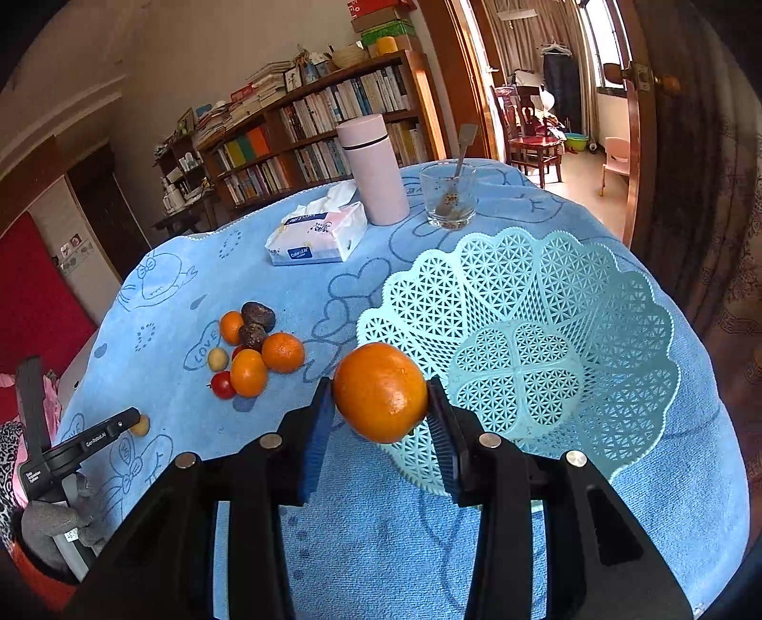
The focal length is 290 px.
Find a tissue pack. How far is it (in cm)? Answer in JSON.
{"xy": [316, 236], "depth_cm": 35.0}
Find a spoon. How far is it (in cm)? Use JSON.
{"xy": [447, 196], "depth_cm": 32.8}
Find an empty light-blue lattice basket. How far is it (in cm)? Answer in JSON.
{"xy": [595, 344], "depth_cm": 17.2}
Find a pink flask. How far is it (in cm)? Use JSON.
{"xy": [374, 172], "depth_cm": 35.8}
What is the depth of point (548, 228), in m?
0.29
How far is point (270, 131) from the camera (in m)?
1.30
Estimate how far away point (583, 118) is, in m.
2.65
